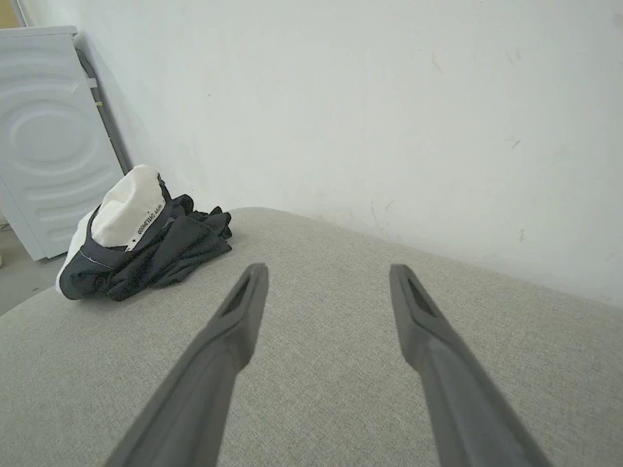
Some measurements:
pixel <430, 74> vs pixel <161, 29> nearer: pixel <430, 74>
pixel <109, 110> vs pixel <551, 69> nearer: pixel <551, 69>
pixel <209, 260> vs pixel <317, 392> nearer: pixel <317, 392>
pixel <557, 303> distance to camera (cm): 31.6
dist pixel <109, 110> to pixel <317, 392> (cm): 174.9
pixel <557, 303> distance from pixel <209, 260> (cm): 42.4
